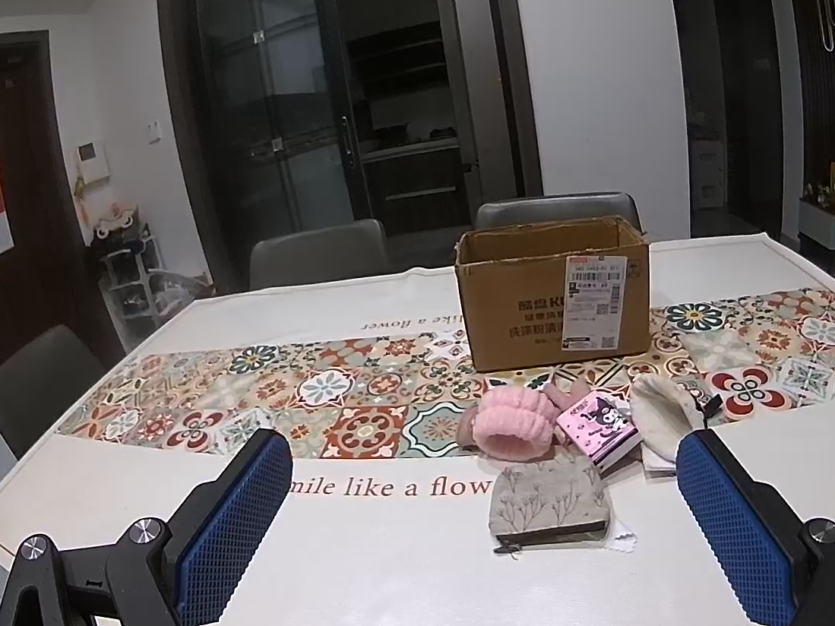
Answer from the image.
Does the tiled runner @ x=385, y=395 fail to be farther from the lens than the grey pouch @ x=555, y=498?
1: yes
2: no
2
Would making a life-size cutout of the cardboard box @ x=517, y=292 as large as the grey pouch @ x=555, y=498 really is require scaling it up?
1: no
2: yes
1
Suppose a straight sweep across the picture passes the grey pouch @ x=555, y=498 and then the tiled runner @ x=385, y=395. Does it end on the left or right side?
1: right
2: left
2
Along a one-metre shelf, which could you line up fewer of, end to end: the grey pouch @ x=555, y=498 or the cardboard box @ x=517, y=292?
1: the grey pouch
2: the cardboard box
2
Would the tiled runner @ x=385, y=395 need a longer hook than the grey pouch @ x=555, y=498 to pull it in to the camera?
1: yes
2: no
1
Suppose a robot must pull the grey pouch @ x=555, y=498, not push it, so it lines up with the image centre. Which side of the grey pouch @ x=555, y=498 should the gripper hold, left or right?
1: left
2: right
1
